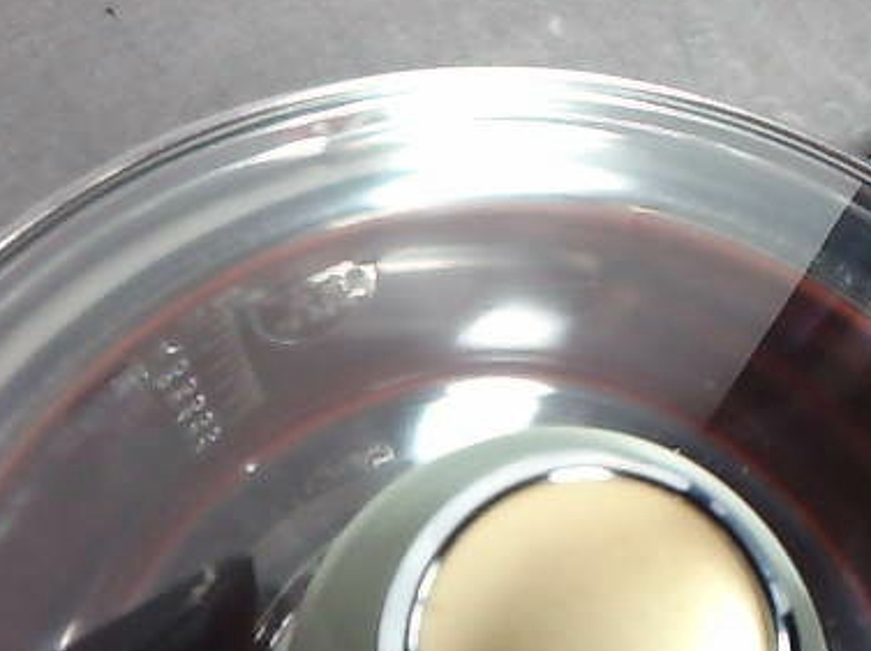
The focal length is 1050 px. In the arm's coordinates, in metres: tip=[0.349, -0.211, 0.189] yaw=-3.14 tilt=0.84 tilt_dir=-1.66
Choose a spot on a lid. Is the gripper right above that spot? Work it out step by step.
Lid: pixel (338, 292)
Where the gripper would land: (583, 585)
Gap right in the image ≈ -0.043 m
Gap up in the image ≈ 0.070 m
Image right, in the arm's axes = (cos(yaw), sin(yaw)) = (cos(-3.14), sin(-3.14)) = (-1.000, -0.002)
Image up, in the arm's axes = (-sin(yaw), cos(yaw)) = (0.002, -1.000)
Move = gap right * image right + gap up * image up = -0.043 * (-1.000, -0.002) + 0.070 * (0.002, -1.000) = (0.043, -0.070) m
Goal = tip + move = (0.349, -0.211) + (0.043, -0.070) = (0.392, -0.281) m
Length of the move = sqrt(0.043^2 + (-0.070)^2) = 0.082 m
Lined up (within 0.02 m)? 0.082 >= 0.02, so no
